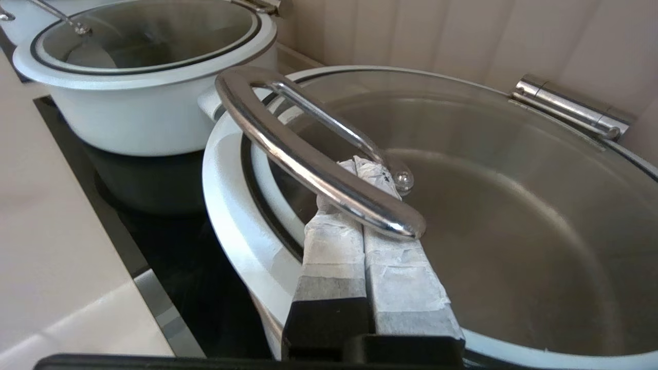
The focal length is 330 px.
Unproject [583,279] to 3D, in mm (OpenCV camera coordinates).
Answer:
(186, 67, 238)

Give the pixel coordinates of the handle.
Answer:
[308,159]

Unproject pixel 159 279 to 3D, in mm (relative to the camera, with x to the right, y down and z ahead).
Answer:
(-160, 86, 308)

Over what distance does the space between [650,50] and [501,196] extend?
17.6cm

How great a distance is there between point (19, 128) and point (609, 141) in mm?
742

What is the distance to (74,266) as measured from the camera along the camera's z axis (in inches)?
12.52

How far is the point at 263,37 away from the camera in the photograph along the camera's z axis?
0.454 m

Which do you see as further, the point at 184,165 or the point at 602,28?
the point at 184,165

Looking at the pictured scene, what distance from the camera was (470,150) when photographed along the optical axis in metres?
0.330

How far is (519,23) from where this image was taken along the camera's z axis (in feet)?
1.141

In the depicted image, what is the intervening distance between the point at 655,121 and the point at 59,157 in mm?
682

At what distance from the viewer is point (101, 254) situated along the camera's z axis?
329mm

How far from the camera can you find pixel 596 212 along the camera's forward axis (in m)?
0.258

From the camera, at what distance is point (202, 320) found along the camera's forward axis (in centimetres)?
28.0

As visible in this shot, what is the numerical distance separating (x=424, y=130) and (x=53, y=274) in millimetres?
386

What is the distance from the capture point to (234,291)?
301mm

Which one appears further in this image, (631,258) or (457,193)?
(457,193)

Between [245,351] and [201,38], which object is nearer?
[245,351]
